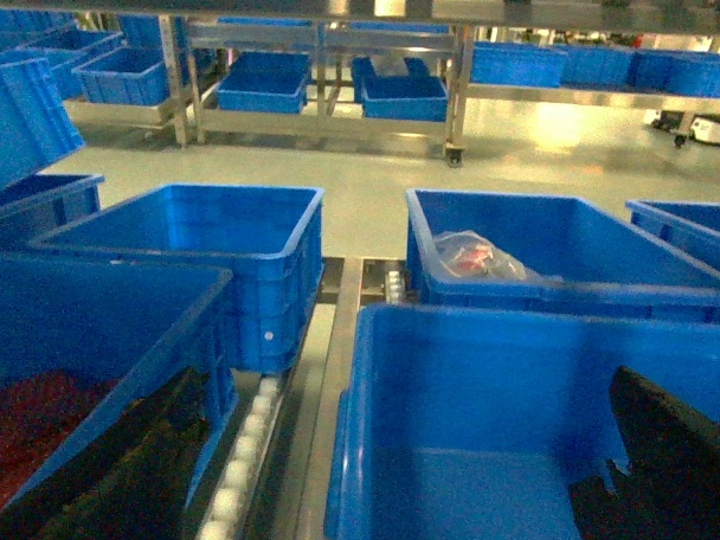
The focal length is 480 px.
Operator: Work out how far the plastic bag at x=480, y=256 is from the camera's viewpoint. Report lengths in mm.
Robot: Maybe 724 mm.
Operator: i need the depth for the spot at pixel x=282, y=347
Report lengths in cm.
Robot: Roughly 61.1 cm from the viewpoint.
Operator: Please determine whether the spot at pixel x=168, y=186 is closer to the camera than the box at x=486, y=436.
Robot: no
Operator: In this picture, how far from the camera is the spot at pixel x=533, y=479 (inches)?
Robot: It's roughly 17.8 in from the lens.
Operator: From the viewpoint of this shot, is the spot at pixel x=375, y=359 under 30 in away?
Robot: yes
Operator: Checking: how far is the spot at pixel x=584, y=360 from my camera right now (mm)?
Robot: Estimated at 436 mm.
